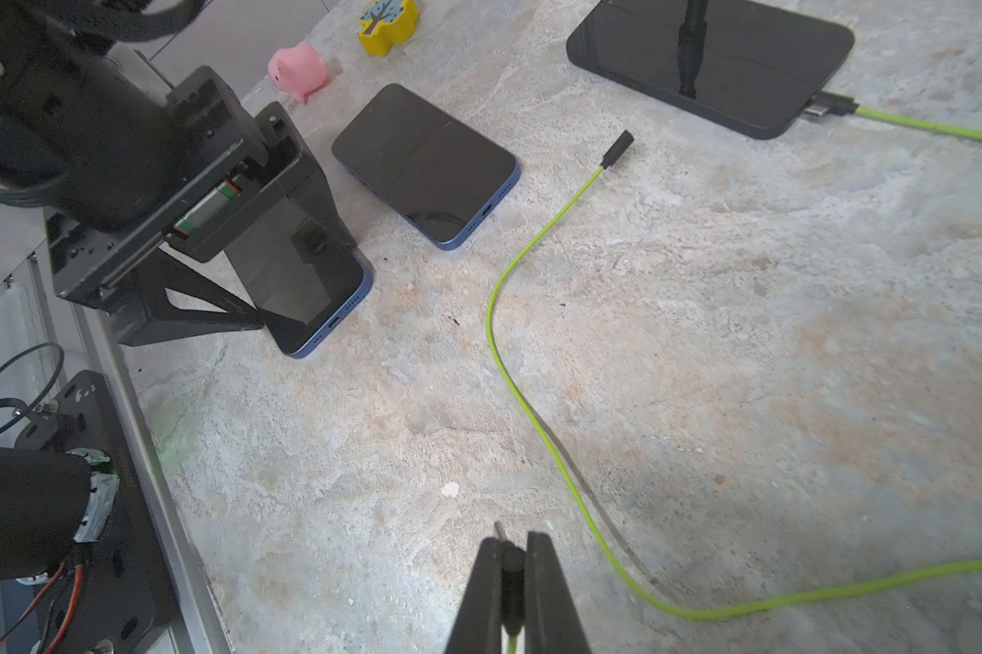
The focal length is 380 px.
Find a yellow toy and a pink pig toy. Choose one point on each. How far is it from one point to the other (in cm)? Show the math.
Yellow toy: at (388, 21), depth ~ 32.2 cm
Pink pig toy: at (298, 65), depth ~ 32.3 cm
Gap across the image ~ 8.5 cm
Depth gap = 32.3 - 32.2 = 0.1 cm
Distance = sqrt(gap across the image**2 + depth gap**2) = sqrt(8.5**2 + 0.1**2) = 8.5 cm
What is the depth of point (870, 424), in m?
0.145
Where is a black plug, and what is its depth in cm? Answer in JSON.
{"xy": [626, 138], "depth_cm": 20.4}
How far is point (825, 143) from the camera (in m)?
0.189
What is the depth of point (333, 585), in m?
0.185
